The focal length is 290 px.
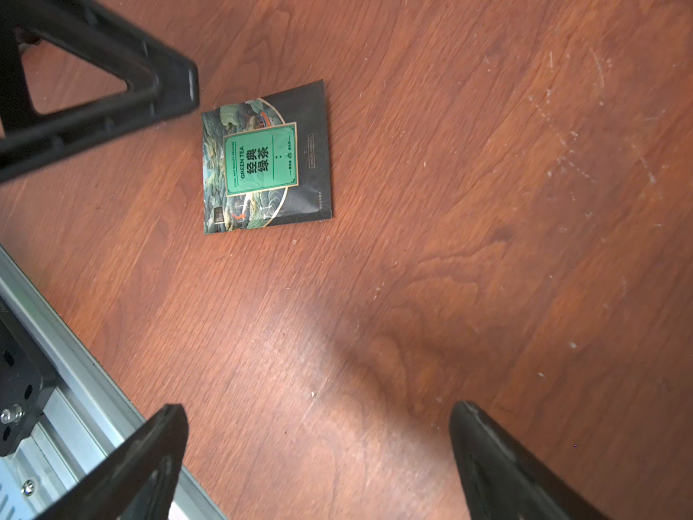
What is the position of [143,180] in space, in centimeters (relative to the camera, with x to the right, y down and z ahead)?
(-15.4, -5.6, 20.5)

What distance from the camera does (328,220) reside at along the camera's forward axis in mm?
171

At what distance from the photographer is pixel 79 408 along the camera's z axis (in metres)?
0.19

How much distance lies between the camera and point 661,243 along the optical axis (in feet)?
0.46

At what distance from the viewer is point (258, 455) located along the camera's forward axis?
0.17 m

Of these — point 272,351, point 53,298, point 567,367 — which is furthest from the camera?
point 53,298

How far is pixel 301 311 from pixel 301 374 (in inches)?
1.30

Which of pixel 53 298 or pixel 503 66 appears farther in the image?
pixel 53 298

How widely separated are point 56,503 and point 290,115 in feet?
0.60

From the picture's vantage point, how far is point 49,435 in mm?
196

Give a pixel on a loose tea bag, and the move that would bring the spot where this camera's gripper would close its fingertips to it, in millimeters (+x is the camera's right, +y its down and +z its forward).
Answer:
(267, 158), offset (-43, -109, 85)

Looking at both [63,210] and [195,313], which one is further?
[63,210]

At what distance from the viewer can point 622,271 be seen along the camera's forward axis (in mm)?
142

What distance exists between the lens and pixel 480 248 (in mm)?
154

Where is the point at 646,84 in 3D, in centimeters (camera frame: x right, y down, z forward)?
(13.8, -7.6, 14.8)

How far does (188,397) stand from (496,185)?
213 mm

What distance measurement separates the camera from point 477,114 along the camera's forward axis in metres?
0.16

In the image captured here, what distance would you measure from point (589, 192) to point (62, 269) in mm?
350
